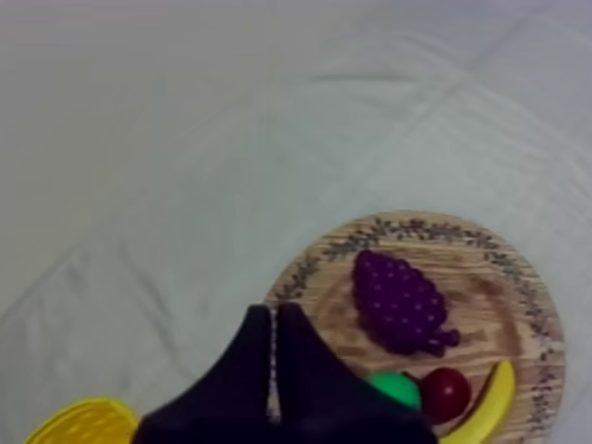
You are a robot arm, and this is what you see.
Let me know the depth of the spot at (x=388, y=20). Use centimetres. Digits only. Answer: 67.7
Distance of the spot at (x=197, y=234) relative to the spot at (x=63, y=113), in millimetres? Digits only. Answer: 215
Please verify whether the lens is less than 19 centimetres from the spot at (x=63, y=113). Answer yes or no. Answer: no
